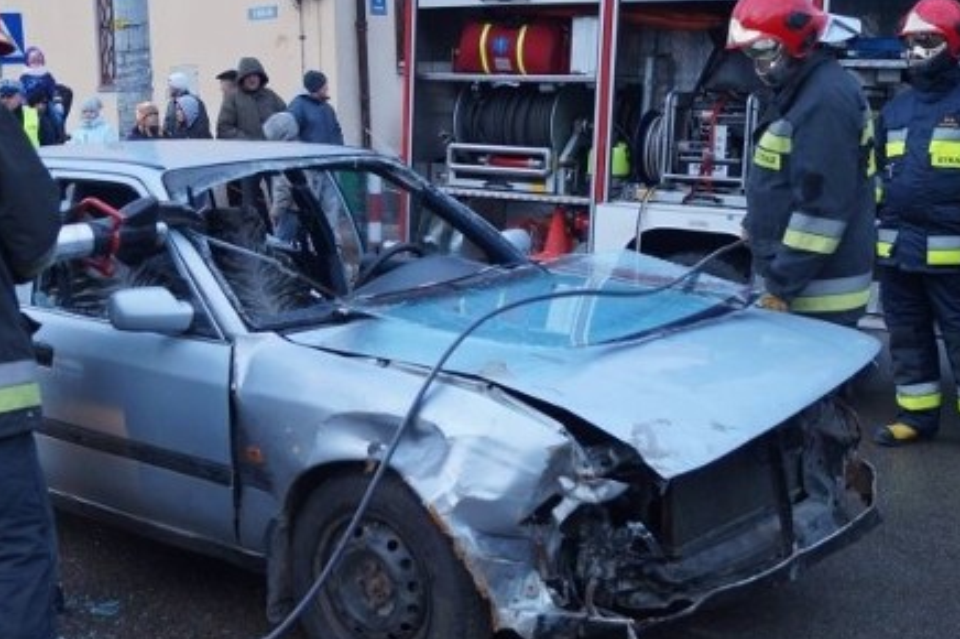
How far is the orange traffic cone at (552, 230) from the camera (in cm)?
814.1
